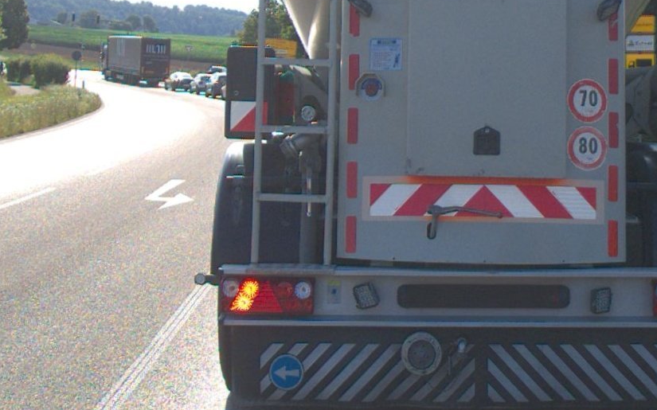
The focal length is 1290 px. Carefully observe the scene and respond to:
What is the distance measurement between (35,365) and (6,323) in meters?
1.35

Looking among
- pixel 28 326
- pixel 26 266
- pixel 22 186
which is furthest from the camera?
pixel 22 186

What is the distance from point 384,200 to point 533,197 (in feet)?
2.23

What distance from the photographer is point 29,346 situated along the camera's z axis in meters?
7.81

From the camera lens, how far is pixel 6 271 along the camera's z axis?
11.0m

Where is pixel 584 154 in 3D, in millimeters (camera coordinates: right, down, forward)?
(1173, -216, 5819)

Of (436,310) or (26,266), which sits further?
(26,266)

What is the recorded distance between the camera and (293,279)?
5.91 m

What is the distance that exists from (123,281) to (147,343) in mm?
2653

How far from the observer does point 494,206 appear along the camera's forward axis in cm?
583

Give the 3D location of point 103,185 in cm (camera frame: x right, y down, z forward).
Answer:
(-333, -29, 1956)

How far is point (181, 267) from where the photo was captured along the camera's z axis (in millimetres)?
11195

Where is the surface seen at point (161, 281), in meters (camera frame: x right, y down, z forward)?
(-1.34, 0.58, 10.61)

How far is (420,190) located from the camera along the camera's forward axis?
19.3 feet

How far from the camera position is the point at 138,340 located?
802 centimetres

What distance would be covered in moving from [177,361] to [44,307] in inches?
83.8

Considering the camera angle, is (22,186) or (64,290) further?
(22,186)

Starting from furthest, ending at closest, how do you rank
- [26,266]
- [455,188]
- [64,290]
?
[26,266] → [64,290] → [455,188]

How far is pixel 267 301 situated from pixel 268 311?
0.04m

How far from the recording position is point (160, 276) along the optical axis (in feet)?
35.1

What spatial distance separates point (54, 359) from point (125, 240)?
562cm

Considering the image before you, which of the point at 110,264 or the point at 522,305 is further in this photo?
the point at 110,264

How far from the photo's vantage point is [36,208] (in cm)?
1602
